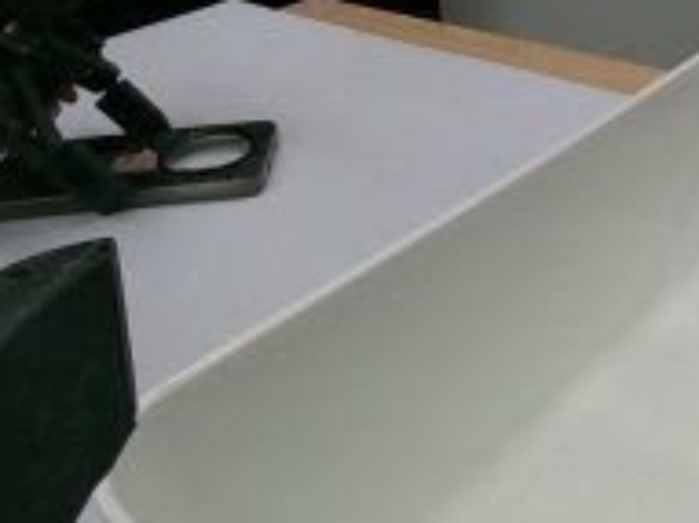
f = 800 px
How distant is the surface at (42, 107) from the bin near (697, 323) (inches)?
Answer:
Estimated: 12.5 inches.
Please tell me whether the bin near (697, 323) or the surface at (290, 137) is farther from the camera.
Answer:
The surface at (290, 137), it's more distant.
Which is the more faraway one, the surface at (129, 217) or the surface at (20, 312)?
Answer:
The more distant is the surface at (129, 217).
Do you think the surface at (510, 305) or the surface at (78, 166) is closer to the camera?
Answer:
The surface at (510, 305) is closer to the camera.
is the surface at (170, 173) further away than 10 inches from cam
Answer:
yes
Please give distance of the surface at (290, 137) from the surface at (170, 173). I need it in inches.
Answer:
The distance is about 3.1 inches.
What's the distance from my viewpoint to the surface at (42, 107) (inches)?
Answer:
15.8 inches.
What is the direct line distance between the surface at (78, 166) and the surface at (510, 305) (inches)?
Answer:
Roughly 10.2 inches.
